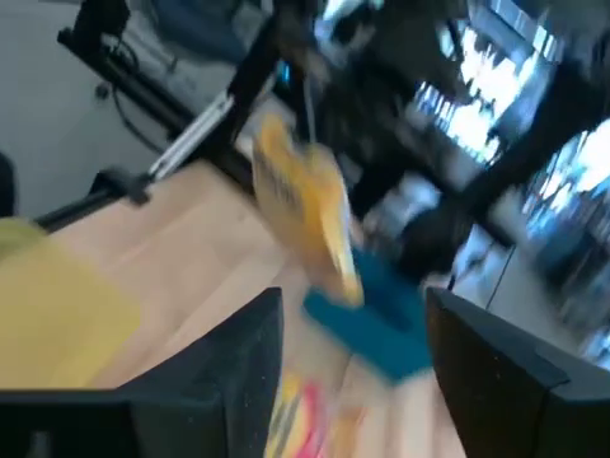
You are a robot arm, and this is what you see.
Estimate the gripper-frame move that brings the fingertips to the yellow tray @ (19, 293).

left by 253 mm, down by 105 mm, forward by 193 mm

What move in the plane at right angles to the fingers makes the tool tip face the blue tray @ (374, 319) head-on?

right by 53 mm, down by 218 mm

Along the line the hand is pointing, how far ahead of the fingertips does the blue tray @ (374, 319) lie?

331 mm

